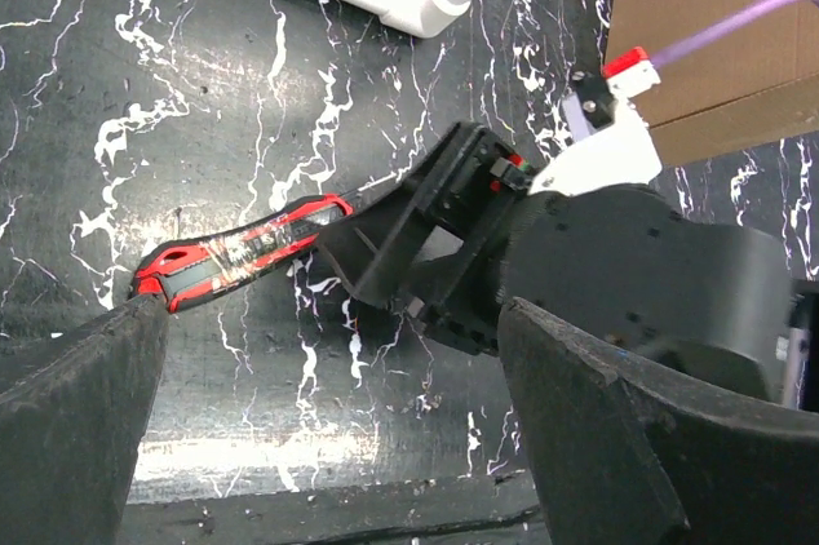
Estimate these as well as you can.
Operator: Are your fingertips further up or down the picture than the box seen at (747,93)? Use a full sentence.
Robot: In the picture, the fingertips appear further down.
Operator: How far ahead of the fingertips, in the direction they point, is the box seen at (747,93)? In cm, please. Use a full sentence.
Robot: Moving straight along its axis, the tool tip reaches the level of the box seen at (747,93) after 24.2 cm.
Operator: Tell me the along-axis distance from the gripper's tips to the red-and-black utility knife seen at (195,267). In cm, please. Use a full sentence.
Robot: The approach-axis offset between the TCP and the red-and-black utility knife seen at (195,267) is 11.1 cm.
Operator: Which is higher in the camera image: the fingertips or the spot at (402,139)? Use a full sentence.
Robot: The spot at (402,139) is higher in the camera image.
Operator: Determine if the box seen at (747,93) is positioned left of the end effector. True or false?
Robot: false
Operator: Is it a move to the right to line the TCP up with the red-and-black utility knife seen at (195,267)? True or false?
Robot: false
